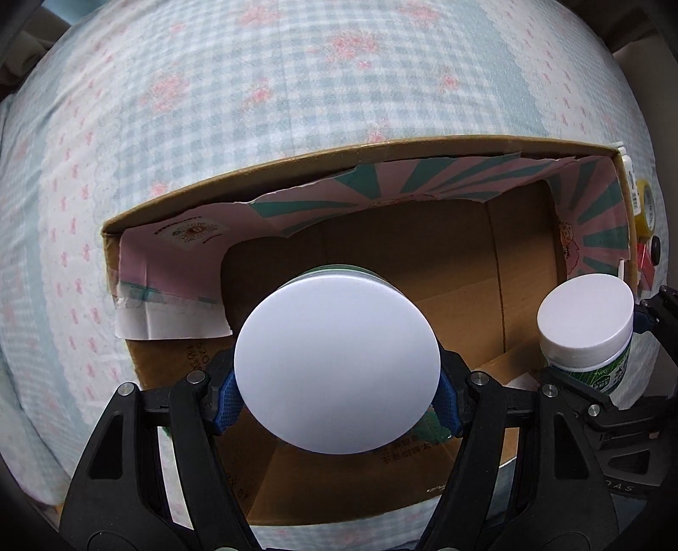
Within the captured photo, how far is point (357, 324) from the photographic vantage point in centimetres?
7.5

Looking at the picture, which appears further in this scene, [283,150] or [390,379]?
[283,150]

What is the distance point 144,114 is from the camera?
158 mm

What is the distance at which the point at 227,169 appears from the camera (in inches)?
6.59

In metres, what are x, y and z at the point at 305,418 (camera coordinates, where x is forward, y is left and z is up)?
(0.075, 0.011, -0.052)

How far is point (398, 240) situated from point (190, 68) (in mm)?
240

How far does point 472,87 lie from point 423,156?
17.5 centimetres

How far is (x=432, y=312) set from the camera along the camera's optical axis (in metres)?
0.18

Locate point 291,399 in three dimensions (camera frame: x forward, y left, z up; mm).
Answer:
(75, 15, -44)

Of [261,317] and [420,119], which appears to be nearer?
[261,317]

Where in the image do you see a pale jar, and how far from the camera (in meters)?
(336,365), 0.075 meters

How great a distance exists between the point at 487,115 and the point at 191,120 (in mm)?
250

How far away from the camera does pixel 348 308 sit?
75 millimetres

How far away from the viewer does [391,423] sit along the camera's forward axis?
7.6 cm

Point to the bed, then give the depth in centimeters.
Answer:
(262, 97), 16.5 centimeters

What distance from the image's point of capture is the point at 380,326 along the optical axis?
0.247 feet

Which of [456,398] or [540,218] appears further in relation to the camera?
[540,218]

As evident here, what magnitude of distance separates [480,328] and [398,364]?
145 mm

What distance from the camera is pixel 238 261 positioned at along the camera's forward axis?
0.554ft
